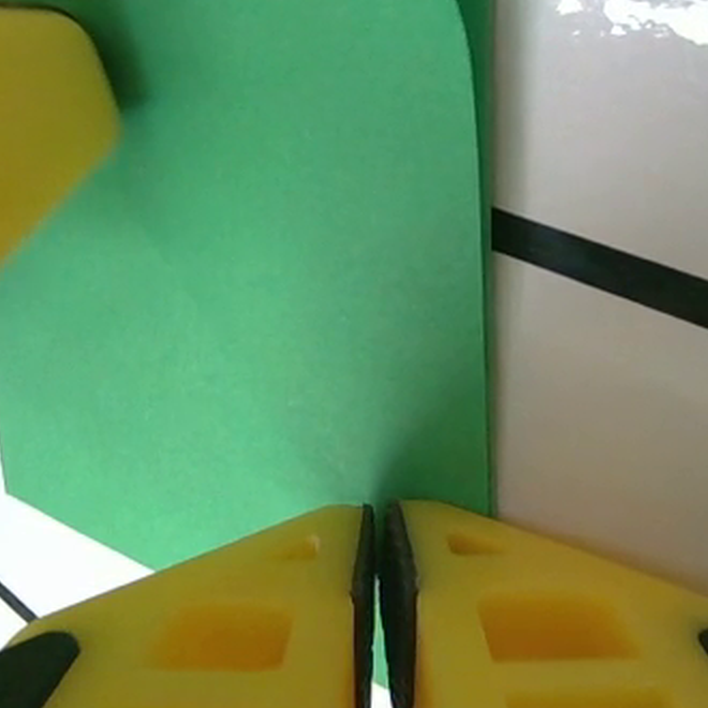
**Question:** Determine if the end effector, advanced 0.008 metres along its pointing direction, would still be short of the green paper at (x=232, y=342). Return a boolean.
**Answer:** True

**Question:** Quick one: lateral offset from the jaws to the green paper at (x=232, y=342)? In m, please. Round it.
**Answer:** left by 0.02

